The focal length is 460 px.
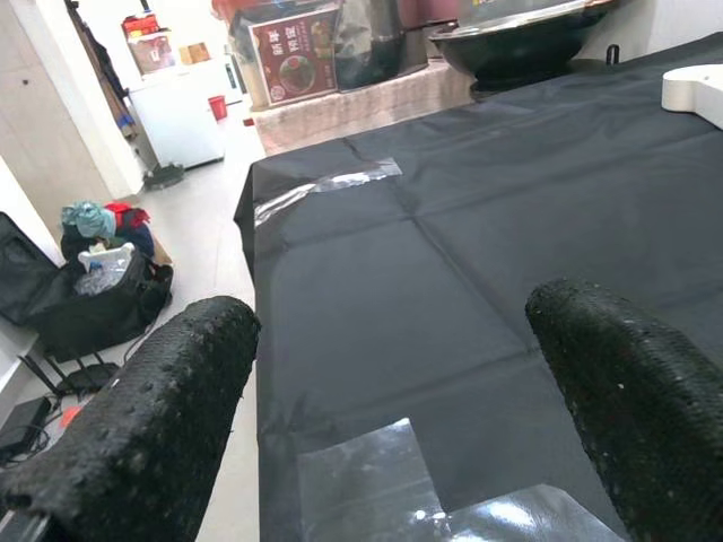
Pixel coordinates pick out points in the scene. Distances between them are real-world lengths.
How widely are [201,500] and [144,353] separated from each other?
2.5 centimetres

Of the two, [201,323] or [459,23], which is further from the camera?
[459,23]

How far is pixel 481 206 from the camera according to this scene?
1.321ft

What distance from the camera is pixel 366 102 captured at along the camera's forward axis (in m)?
1.167

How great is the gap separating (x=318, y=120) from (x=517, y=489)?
3.588 feet

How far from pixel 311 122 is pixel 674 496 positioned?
1.179m

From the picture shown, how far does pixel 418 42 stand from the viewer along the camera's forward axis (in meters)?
1.225

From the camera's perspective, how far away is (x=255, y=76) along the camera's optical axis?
113.8 cm

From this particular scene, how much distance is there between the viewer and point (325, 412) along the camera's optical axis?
24.3cm

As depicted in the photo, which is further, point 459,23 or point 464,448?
point 459,23

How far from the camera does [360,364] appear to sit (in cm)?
26.7

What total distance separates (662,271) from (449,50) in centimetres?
81.6

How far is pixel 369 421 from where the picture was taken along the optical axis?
0.231 m

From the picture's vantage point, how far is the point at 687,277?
27.1 cm

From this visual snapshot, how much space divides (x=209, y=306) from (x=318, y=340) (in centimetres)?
21.2

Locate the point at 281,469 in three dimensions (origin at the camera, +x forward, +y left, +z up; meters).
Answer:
(0.220, 0.040, -0.097)

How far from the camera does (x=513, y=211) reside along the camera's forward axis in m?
0.383

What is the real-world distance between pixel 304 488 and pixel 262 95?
3.667 feet

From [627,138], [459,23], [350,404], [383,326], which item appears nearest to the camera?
[350,404]

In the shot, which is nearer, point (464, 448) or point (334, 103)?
point (464, 448)

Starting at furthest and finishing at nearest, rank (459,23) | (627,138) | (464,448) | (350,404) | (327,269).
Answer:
1. (459,23)
2. (627,138)
3. (327,269)
4. (350,404)
5. (464,448)

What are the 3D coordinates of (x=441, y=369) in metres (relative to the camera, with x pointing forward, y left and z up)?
(0.250, -0.042, -0.055)

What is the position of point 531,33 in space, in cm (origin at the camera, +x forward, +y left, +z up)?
(85.6, -31.4, 44.1)
